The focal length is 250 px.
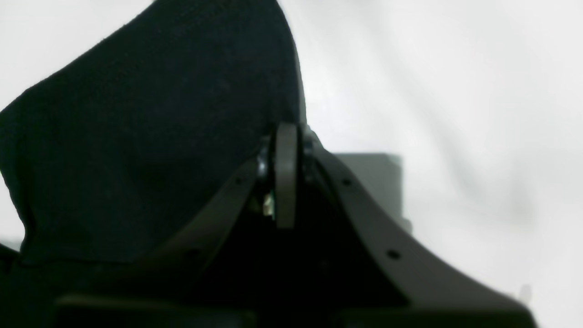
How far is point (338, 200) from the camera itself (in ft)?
0.25

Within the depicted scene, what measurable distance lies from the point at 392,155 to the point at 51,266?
0.671ft

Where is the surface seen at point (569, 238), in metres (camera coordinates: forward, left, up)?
(0.111, -0.126, -0.034)

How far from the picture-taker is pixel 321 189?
8.6cm

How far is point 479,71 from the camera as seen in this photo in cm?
11.3

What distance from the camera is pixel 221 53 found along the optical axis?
0.12 m

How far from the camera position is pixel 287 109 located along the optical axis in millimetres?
120

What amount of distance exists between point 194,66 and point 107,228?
0.339 ft

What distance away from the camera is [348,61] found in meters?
0.12

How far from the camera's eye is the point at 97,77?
133mm

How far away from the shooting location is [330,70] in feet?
0.40

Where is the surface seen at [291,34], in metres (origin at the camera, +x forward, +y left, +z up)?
(0.123, 0.000, 0.064)

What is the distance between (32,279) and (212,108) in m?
0.15

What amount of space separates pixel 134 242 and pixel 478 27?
20.4 centimetres

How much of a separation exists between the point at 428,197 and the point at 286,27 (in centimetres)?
10.7

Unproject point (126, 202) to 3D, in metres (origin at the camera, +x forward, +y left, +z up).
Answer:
(0.137, 0.091, -0.021)

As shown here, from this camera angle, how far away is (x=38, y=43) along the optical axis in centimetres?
14.6

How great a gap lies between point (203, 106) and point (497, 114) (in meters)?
0.14
